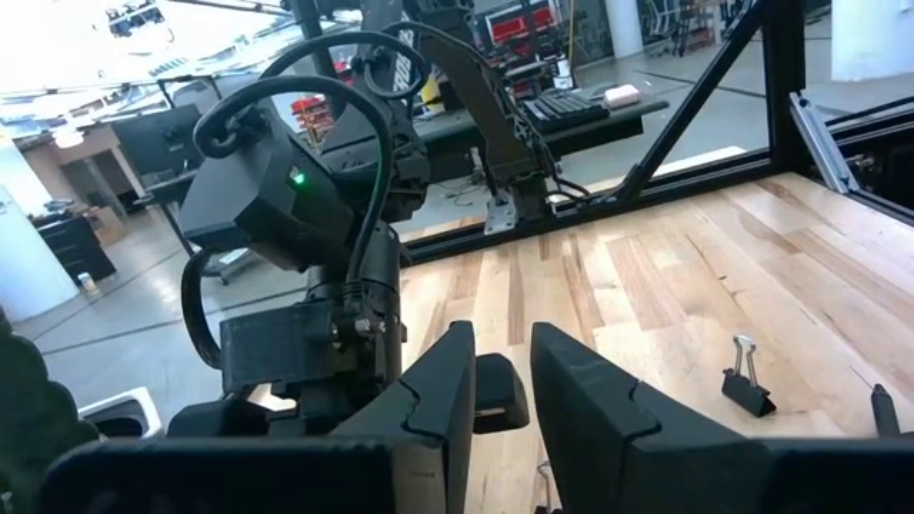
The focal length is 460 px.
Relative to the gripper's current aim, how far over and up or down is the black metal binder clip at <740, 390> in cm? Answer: Right by 18.7 centimeters, then down by 14.1 centimeters
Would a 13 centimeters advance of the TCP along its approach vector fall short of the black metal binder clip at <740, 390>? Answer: Yes
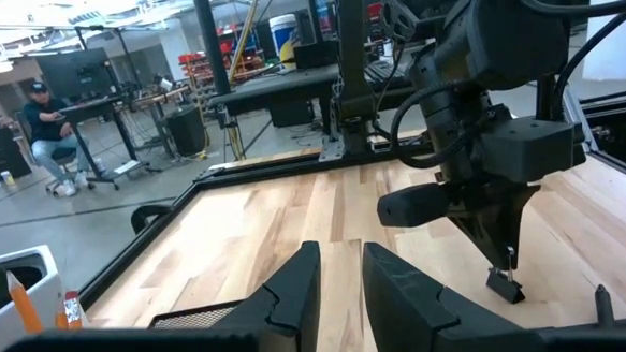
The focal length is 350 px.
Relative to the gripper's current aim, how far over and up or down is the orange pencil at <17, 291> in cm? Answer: Left by 19.3 centimeters, then down by 7.4 centimeters
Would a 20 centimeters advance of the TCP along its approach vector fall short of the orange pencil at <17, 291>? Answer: No
